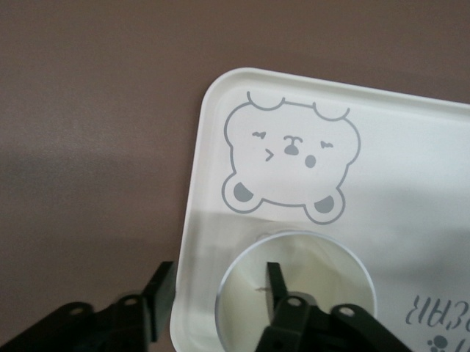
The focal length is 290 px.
Distance from the end of the fingers to the cup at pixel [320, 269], please. No need to be exact. Tell me briefly.
Answer: Straight-line range from the fingertips to the cup: 80 mm.
Distance from the end of the fingers to the tray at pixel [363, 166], please. No need to be exact. Tell me briefly.
Answer: Straight-line range from the fingertips to the tray: 139 mm.
